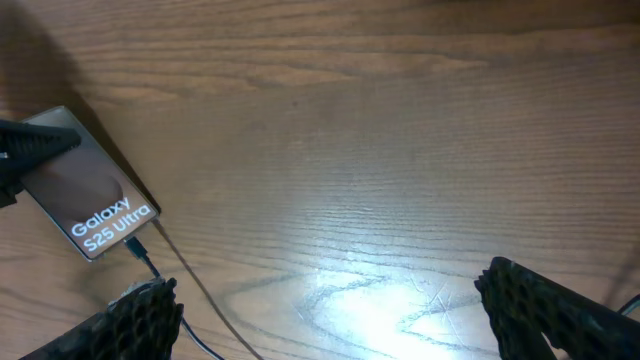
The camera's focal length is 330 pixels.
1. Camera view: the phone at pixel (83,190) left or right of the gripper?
left
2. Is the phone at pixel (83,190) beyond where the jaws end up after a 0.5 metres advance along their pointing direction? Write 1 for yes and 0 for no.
0
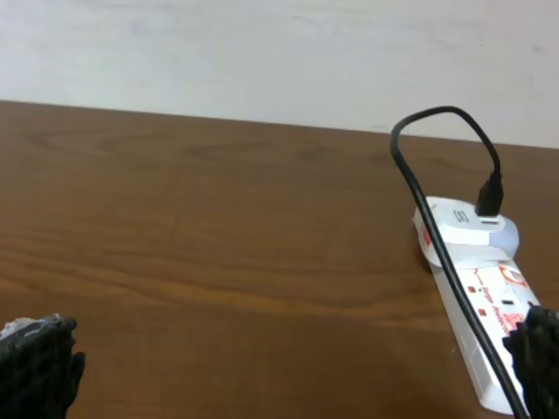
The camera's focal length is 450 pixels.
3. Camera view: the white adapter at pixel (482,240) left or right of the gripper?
right
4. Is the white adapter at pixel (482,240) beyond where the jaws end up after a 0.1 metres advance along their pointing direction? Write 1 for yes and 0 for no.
1
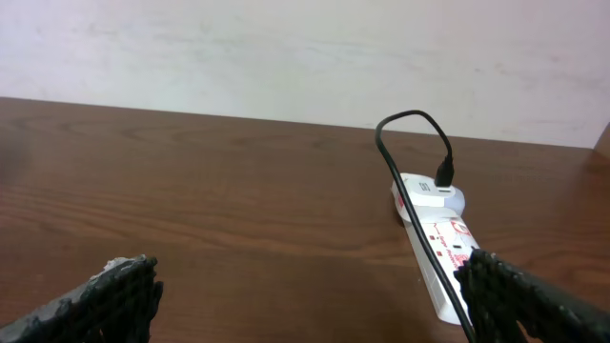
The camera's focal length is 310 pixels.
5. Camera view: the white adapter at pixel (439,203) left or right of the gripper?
right
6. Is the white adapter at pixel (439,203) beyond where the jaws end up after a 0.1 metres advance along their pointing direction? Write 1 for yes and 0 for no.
1
